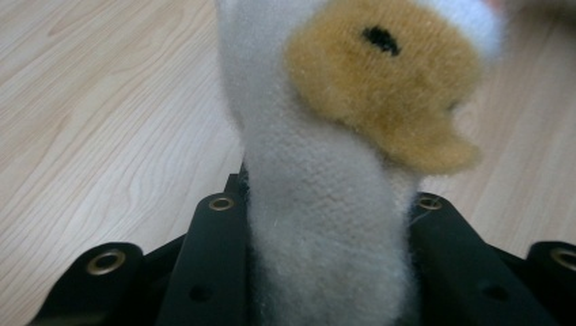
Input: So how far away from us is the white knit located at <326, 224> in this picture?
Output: 63 millimeters.
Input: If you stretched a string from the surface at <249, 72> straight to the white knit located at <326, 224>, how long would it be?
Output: 38 millimeters.
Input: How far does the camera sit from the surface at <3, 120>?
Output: 204 millimeters.
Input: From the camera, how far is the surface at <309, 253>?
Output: 64 millimeters.
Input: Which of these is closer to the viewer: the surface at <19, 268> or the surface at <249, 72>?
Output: The surface at <249, 72>.
